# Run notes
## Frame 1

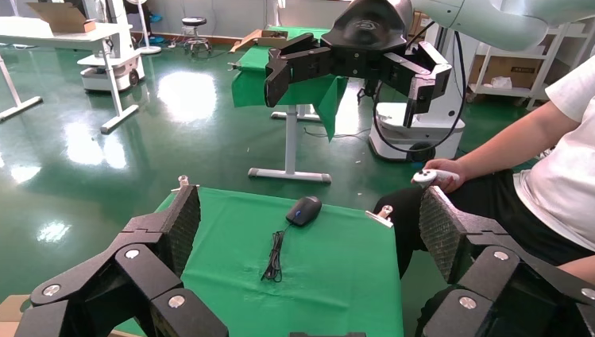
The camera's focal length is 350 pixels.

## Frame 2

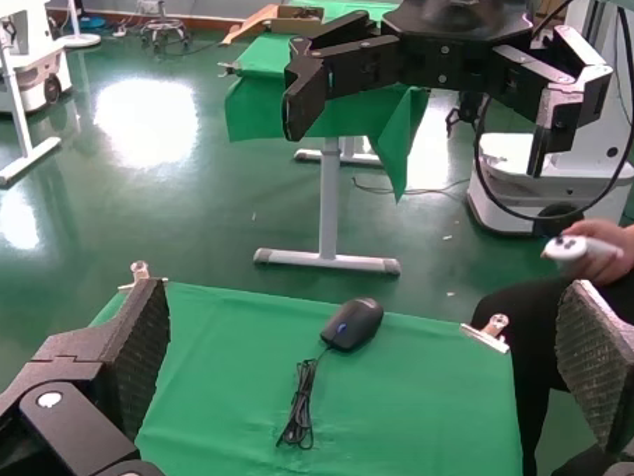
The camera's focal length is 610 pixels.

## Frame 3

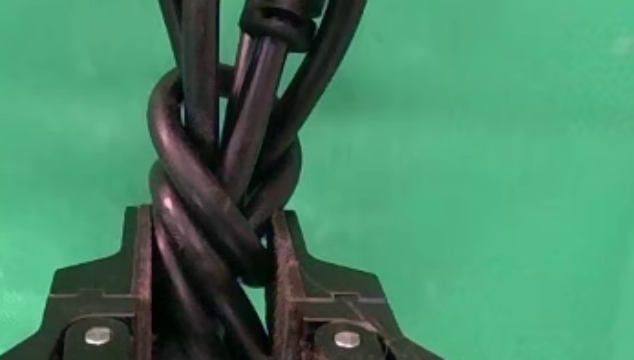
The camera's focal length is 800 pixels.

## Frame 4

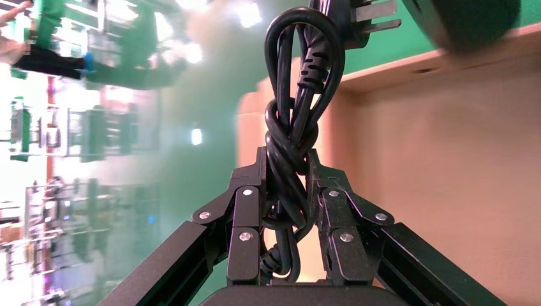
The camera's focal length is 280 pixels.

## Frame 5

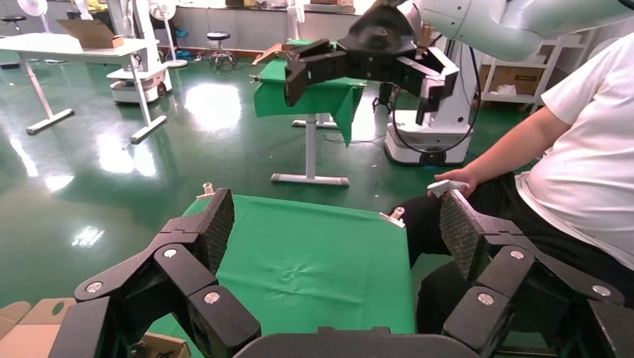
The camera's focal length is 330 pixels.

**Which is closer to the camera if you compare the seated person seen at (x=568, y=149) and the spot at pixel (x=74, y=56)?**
the seated person seen at (x=568, y=149)

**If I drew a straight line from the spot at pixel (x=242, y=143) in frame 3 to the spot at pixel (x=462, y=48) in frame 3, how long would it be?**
around 0.4 ft

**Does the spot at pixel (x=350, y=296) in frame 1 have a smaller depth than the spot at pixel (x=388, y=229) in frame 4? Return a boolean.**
false

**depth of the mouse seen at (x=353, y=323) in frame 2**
around 2.7 ft

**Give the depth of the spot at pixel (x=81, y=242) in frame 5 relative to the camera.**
around 5.5 ft

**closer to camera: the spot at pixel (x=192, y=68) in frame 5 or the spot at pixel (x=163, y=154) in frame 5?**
the spot at pixel (x=163, y=154) in frame 5

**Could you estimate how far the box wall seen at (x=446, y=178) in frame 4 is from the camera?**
around 0.9 ft

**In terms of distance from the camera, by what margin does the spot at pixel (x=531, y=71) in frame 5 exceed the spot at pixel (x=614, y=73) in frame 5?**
around 8.6 ft

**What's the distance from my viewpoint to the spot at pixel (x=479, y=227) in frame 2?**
around 8.1 ft

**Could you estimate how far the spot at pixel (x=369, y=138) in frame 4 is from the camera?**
around 1.1 ft

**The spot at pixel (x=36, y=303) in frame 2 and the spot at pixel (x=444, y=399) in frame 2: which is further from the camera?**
the spot at pixel (x=36, y=303) in frame 2

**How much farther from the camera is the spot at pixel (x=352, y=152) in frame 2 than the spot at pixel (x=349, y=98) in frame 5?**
5.0 ft

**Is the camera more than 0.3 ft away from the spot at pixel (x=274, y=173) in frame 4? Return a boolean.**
true

